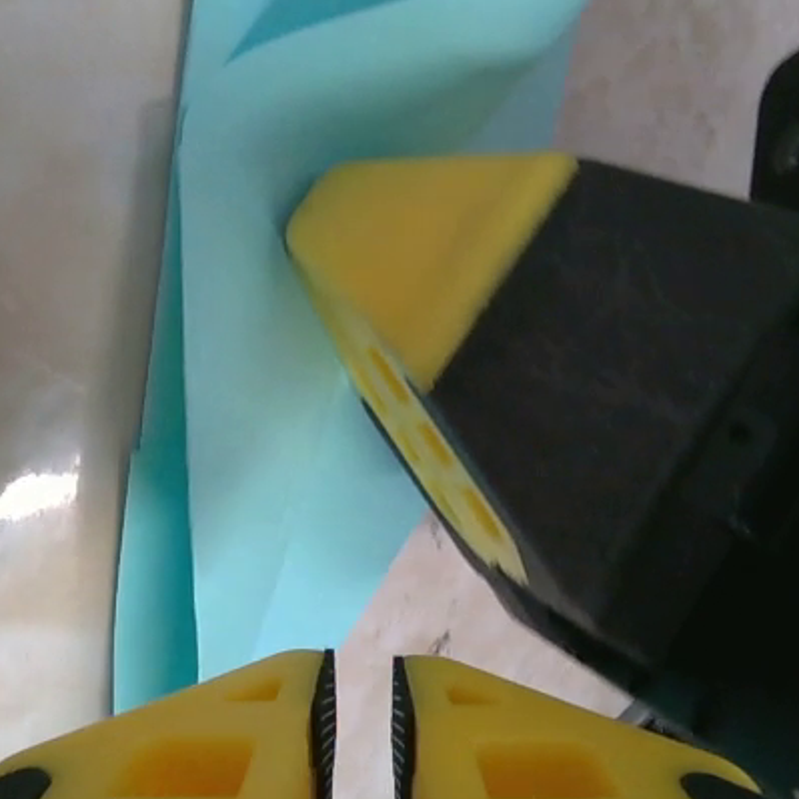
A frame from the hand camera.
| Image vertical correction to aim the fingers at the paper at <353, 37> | up |
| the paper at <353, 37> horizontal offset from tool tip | 0.2 cm left |
